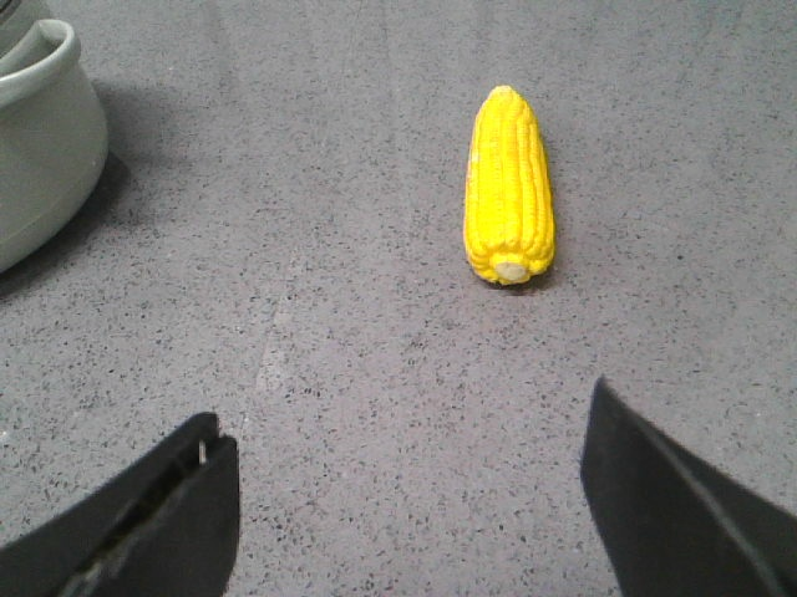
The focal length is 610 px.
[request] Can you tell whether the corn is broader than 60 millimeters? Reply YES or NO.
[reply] NO.
